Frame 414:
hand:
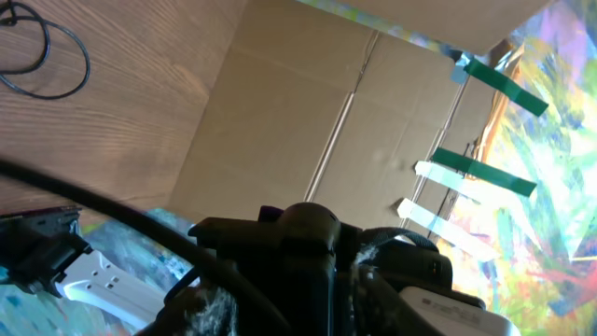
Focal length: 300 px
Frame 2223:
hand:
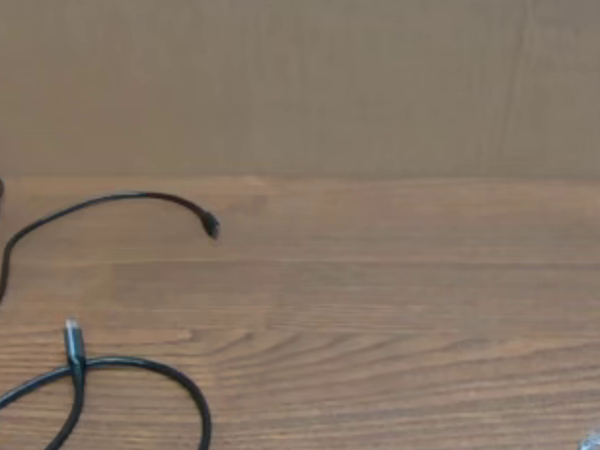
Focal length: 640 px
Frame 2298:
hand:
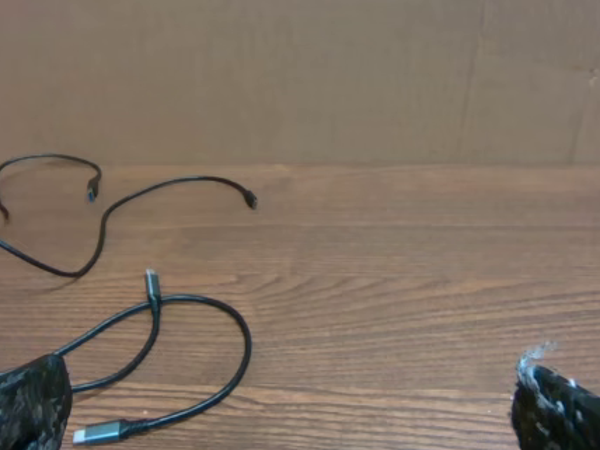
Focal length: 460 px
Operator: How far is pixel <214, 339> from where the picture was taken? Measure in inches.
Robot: 13.3 in
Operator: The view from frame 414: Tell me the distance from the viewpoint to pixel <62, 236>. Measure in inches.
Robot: 17.6 in
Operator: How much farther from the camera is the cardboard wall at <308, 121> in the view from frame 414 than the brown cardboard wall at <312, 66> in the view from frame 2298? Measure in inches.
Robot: 16.6 in
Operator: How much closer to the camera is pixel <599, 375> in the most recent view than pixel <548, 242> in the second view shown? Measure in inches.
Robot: 8.0 in
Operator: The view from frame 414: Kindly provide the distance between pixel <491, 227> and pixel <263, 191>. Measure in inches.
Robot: 28.5 in
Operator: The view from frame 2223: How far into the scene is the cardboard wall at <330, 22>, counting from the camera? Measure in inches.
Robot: 22.3 in
